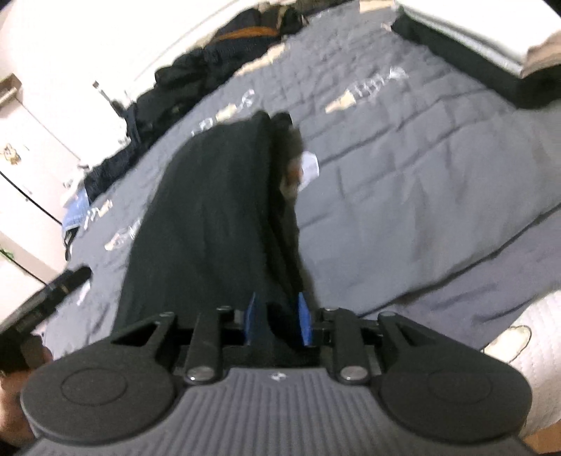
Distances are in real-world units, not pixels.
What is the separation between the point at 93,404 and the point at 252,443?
3.6cm

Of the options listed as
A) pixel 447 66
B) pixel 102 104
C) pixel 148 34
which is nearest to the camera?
pixel 447 66

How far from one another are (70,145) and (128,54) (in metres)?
1.212

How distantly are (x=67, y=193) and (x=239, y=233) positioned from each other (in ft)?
4.605

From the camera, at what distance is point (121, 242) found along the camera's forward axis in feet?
1.567

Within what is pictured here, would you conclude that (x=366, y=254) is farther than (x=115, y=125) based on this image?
No

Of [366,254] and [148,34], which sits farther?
[148,34]

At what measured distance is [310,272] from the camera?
215mm

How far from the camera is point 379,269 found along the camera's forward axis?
18.1 cm

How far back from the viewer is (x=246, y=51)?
0.798 m

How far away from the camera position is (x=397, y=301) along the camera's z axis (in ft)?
0.554

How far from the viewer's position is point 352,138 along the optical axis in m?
0.271

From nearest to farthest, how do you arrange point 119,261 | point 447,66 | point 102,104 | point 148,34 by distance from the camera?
1. point 447,66
2. point 119,261
3. point 148,34
4. point 102,104

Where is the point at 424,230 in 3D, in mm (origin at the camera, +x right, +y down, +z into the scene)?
(110, -3, 173)

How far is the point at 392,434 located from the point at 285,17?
4.025 feet

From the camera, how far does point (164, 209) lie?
0.339 metres

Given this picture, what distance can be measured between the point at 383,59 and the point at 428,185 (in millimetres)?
304

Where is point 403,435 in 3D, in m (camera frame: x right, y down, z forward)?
(0.025, 0.039, 0.035)

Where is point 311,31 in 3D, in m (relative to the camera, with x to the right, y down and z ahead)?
(0.118, -0.721, 0.712)

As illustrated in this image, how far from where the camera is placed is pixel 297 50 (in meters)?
0.621

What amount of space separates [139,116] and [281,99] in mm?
647

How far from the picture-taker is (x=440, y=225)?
16.7 centimetres

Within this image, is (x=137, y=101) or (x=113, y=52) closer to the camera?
(x=137, y=101)
